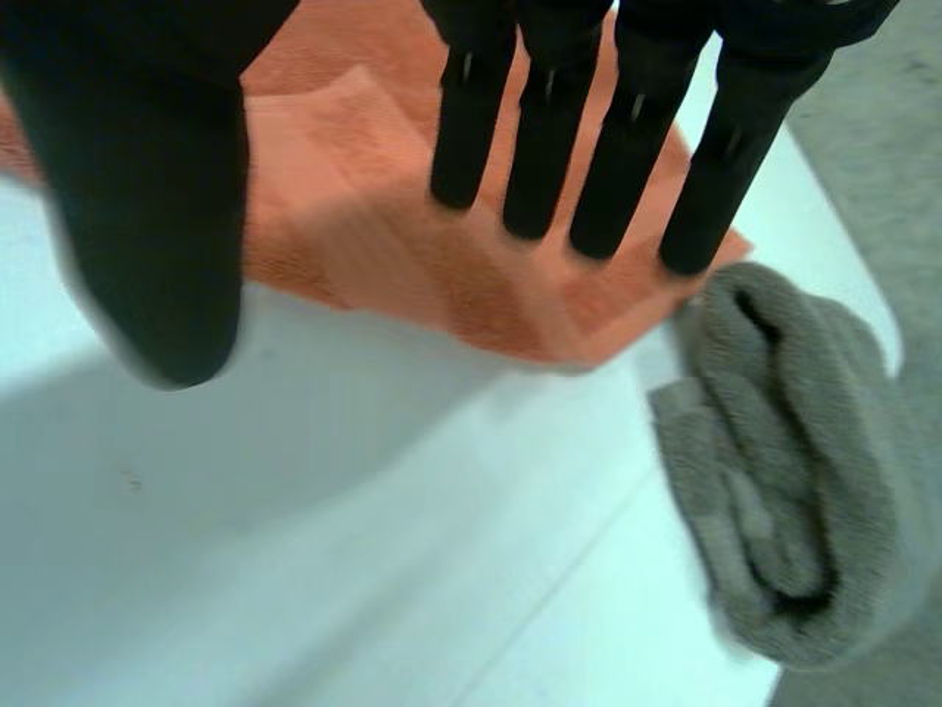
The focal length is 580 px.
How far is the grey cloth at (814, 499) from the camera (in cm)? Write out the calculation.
True size ≈ 17.5 cm
Endpoints: (735, 264), (864, 648)
Size in pixels = √((864 - 735)² + (648 - 264)²) = 405 px
Distance = focal length × true size / size in pixels = 580 × 17.5 / 405 = 25.1 cm
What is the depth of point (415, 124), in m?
0.271
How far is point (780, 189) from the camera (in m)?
0.515
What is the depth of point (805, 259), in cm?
49.6
